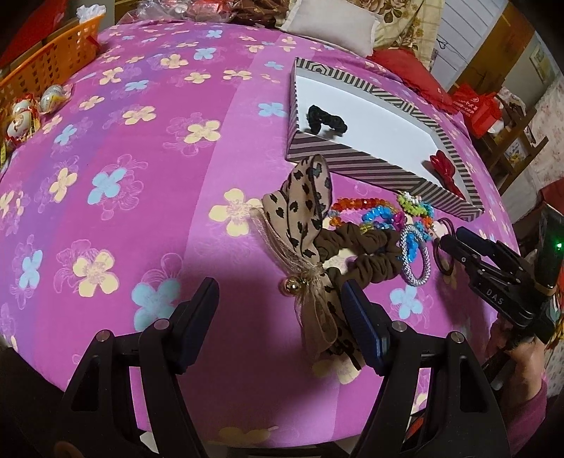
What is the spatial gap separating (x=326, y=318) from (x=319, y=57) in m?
0.51

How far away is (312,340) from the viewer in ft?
0.43

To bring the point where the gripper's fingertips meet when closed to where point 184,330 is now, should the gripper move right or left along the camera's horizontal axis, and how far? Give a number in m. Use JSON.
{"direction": "left", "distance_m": 0.035}

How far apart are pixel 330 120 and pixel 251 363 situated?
0.25 m

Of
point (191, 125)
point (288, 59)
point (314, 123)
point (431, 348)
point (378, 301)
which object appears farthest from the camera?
point (288, 59)

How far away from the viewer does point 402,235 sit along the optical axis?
17.6cm

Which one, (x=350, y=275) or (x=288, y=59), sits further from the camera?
(x=288, y=59)

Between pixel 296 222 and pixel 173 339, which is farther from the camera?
pixel 296 222

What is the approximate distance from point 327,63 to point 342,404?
577 mm

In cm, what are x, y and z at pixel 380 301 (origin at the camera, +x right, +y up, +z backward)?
(8.4, -5.9, -15.9)

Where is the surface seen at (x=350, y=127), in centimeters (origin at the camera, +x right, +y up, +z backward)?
(9.6, 14.0, -25.8)

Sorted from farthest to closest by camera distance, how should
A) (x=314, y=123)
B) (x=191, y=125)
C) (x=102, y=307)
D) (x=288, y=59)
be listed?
1. (x=288, y=59)
2. (x=314, y=123)
3. (x=191, y=125)
4. (x=102, y=307)

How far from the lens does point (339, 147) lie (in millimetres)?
176

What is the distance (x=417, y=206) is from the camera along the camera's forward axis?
0.21 metres

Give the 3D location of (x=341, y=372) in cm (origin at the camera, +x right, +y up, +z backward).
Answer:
(4.5, -10.1, -12.6)

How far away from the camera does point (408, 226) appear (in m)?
0.18

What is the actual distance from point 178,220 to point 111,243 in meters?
0.06

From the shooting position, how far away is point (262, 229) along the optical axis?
161 millimetres

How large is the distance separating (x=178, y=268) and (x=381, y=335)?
0.408ft

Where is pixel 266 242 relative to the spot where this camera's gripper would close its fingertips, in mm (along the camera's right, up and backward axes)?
(-9, 26, -26)

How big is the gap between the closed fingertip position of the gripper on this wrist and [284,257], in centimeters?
2.2

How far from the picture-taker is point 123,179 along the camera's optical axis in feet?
0.48

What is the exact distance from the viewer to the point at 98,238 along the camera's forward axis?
0.12 m

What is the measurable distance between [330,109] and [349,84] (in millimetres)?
105

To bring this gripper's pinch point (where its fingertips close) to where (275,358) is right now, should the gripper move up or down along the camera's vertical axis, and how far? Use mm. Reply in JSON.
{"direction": "down", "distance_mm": 47}

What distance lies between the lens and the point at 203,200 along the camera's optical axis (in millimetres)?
159

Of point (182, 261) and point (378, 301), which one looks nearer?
point (182, 261)
